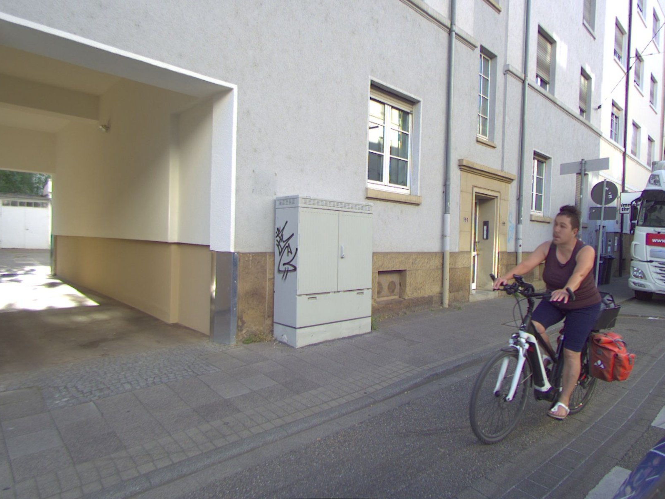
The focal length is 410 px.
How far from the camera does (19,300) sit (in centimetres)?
770

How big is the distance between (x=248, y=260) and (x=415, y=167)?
13.2 ft

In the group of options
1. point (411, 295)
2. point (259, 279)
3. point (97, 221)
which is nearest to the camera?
point (259, 279)

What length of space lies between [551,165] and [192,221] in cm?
1097

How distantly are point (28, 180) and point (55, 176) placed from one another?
31400mm

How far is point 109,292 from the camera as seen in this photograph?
8679 millimetres

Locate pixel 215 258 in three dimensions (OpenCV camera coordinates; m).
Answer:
(-1.49, 0.10, 5.26)

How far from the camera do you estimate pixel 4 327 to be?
5.65m

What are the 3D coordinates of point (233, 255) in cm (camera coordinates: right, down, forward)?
(-122, 7, 511)

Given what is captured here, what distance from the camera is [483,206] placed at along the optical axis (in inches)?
402

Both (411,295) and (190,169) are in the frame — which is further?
(411,295)

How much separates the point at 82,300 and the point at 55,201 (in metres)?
6.21

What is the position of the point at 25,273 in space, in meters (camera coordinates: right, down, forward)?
(-9.25, 0.70, 12.48)

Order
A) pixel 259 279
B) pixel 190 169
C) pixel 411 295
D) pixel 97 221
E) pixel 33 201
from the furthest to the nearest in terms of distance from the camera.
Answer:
pixel 33 201, pixel 97 221, pixel 411 295, pixel 190 169, pixel 259 279

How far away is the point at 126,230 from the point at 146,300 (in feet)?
4.66

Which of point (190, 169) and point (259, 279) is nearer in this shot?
point (259, 279)

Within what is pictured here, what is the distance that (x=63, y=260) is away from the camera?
39.3 feet

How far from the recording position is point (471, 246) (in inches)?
357

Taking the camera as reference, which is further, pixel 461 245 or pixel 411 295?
pixel 461 245

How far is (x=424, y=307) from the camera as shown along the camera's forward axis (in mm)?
7907

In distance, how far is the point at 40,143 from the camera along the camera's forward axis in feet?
39.9

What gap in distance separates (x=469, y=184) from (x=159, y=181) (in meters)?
6.23

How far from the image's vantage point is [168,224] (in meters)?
6.20
